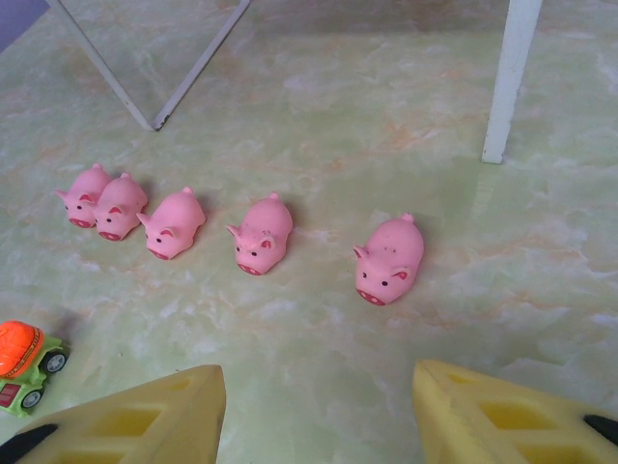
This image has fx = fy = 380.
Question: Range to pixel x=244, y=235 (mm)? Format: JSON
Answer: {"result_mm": 222}

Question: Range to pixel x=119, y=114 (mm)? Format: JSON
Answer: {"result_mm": 369}

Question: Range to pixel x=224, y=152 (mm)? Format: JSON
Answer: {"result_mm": 303}

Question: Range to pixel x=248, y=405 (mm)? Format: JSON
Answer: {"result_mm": 198}

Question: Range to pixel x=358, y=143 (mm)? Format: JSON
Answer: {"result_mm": 273}

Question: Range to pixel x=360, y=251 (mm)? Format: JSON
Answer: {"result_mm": 195}

